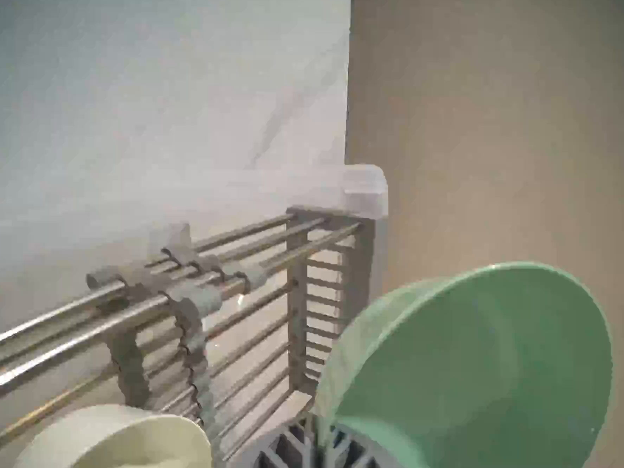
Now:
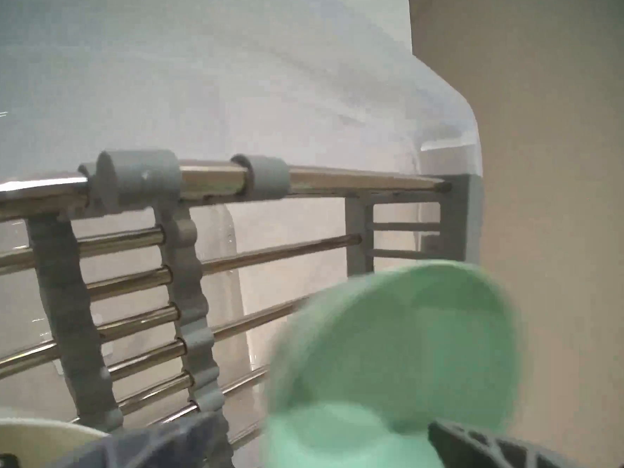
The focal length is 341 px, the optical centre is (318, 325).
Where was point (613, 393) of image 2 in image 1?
hidden
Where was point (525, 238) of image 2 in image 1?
[438, 213]
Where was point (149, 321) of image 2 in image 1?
[167, 339]
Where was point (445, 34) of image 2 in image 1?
[384, 13]
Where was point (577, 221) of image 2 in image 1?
[483, 202]
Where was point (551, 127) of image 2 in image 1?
[471, 115]
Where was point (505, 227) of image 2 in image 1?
[422, 202]
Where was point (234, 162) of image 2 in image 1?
[240, 277]
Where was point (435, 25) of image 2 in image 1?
[376, 2]
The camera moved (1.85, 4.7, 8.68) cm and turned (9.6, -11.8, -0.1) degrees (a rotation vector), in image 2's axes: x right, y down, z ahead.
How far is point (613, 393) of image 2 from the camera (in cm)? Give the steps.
Match in image 1: hidden, so can't triangulate
Depth by eye ≈ 69.0 cm
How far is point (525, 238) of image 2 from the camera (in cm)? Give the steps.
Match in image 1: (438, 213)
Lens distortion: too large to triangulate
Depth by eye ≈ 72.1 cm
